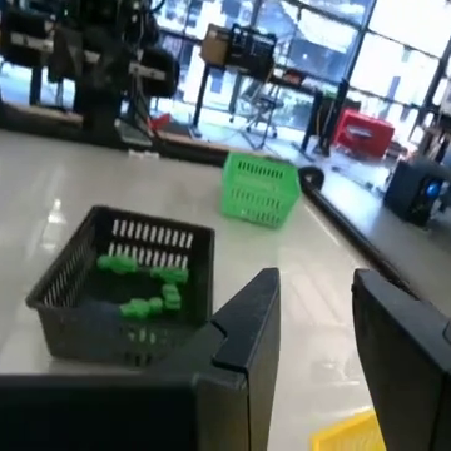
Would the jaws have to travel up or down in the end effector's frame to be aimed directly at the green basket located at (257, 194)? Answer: down
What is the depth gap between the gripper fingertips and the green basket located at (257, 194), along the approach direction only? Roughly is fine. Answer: 433 mm
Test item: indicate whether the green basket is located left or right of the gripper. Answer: left
